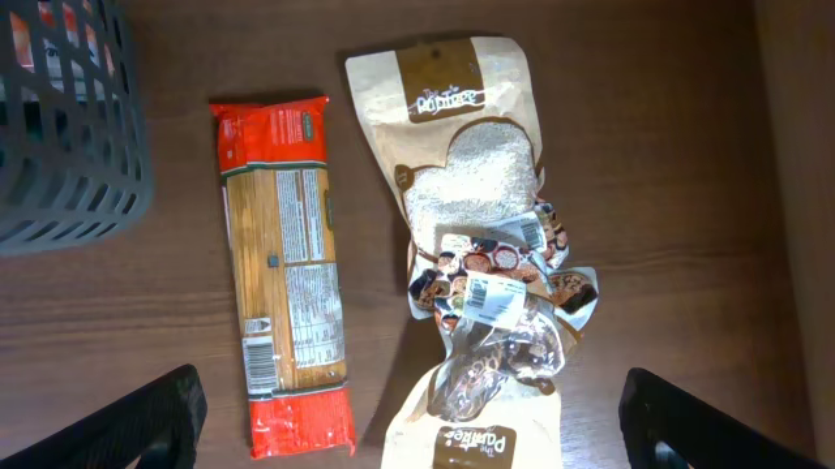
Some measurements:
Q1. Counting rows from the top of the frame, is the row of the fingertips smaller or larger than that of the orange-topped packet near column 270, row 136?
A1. Larger

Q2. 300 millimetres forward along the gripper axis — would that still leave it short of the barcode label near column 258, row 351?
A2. Nope

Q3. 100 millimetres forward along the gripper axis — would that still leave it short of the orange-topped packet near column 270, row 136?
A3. Yep

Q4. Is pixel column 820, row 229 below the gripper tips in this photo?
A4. Nope

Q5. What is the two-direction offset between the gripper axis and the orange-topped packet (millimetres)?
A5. 117 left; 1 up

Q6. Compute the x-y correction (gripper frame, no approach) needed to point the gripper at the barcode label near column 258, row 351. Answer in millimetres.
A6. 122 left; 150 down

